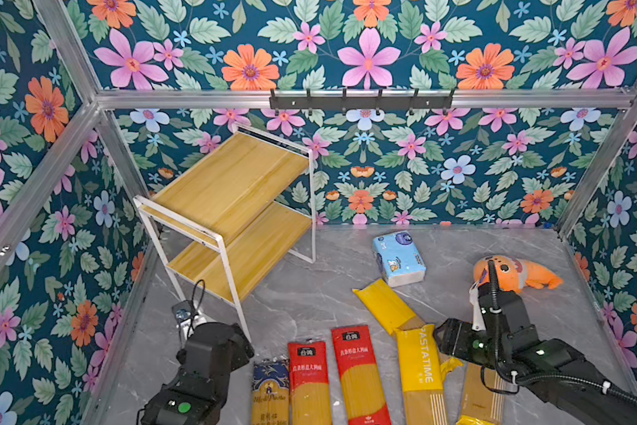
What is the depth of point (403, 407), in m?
0.89
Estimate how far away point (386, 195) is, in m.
1.18
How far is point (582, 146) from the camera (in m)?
1.06
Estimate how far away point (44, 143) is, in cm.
82.8
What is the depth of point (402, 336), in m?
0.97
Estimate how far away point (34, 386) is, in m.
0.81
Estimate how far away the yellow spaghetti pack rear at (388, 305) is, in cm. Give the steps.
Edges: (368, 282), (407, 328)
Real span ≈ 15.2 cm
Span in the image = √((407 − 368)² + (328 − 282)²) = 60 px
Focal length ≈ 430 px
Distance = focal length × real span ÷ span in the image = 430 × 15.2 ÷ 60 = 108.9 cm
